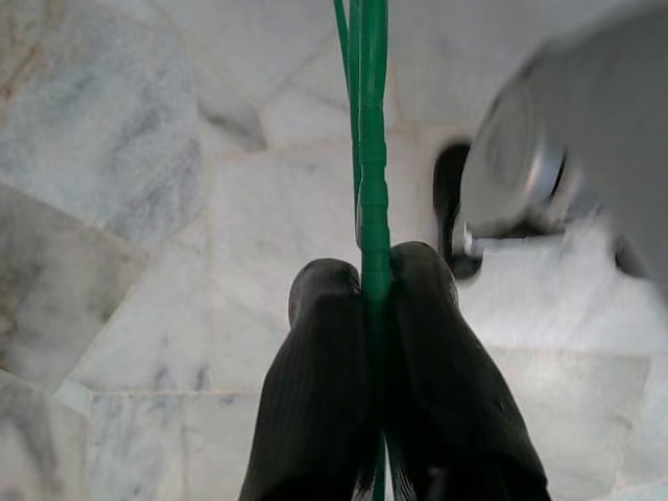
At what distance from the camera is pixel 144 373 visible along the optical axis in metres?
0.702

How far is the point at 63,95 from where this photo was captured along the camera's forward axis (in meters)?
0.641

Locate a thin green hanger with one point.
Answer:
(365, 125)

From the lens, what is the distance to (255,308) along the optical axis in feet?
2.160

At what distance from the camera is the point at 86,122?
25.34 inches

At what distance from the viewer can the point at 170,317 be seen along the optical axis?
26.73 inches

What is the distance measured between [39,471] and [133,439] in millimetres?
199

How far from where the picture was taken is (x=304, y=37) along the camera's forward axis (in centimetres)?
57.8

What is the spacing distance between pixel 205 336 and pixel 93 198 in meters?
0.276

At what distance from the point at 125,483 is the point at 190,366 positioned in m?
0.262

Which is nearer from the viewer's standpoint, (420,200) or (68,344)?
(420,200)

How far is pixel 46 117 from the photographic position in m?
0.651

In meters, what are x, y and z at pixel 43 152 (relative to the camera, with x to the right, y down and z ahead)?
(-0.457, -0.155, 0.661)

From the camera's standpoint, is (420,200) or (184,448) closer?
(420,200)

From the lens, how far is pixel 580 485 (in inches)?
25.79

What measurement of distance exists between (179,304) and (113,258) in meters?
0.128

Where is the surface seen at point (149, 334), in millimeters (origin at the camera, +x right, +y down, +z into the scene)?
(-302, 132, 689)
